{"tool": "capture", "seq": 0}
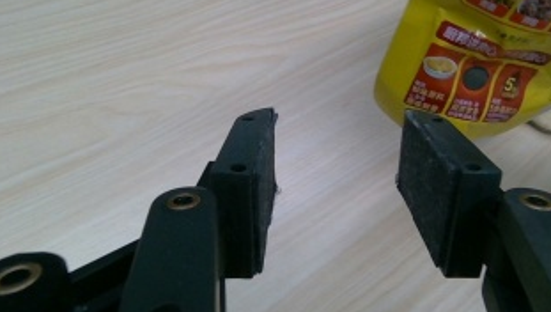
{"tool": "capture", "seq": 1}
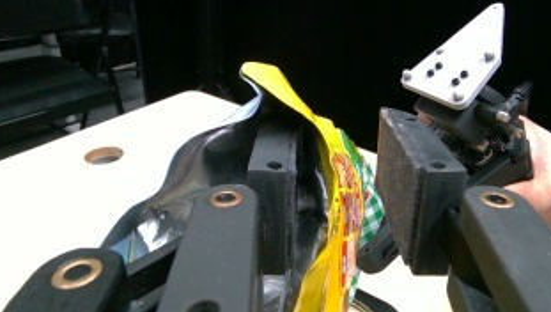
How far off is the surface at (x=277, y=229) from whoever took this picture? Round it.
8 cm
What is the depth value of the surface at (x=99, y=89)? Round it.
127 cm
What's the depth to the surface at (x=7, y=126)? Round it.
109 cm
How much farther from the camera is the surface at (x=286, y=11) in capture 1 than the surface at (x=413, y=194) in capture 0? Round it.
102 cm
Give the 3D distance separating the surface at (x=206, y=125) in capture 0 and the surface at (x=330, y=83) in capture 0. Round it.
9 cm
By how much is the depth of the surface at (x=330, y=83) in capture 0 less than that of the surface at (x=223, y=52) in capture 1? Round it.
117 cm
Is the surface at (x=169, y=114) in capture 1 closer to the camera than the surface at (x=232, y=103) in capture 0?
no
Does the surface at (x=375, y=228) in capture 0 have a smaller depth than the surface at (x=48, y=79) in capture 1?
yes
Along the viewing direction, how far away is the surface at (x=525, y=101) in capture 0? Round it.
17 cm
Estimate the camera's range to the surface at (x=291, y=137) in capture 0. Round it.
23 cm
